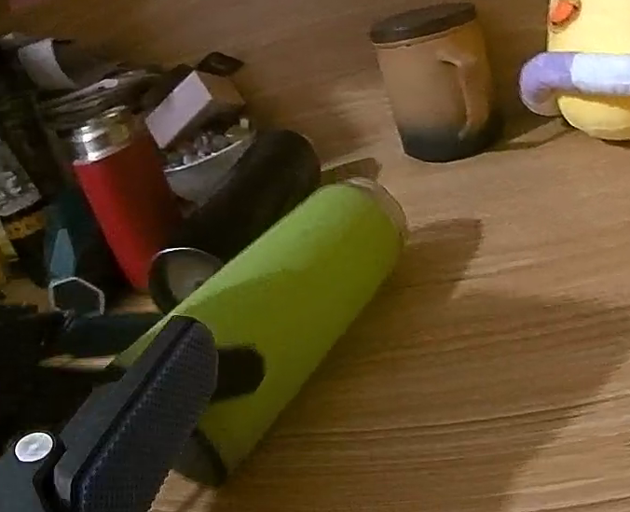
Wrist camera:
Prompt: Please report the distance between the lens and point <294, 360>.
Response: Around 9.4 inches.

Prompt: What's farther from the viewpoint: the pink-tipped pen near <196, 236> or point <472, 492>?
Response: I can't answer that: there isn't a pink-tipped pen in the photo.

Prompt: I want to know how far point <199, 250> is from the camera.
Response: Around 12.3 inches.

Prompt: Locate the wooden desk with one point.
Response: <557, 430>

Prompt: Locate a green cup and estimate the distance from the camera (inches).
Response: <287, 298>, 9.7 inches

